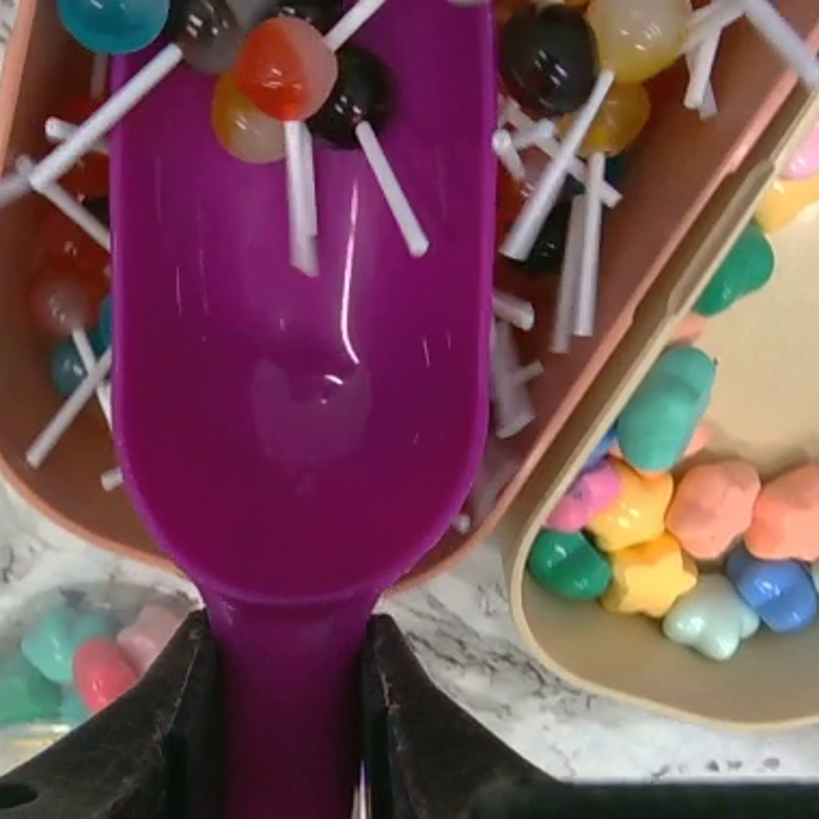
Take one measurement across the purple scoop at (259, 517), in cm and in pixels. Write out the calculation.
Actual span: about 4.9 cm
Opposite edges: (143, 517), (451, 517)
Span in pixels = 451 - 143 = 308 px
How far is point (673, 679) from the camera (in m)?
0.201
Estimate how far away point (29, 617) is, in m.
0.237
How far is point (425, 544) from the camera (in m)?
0.132
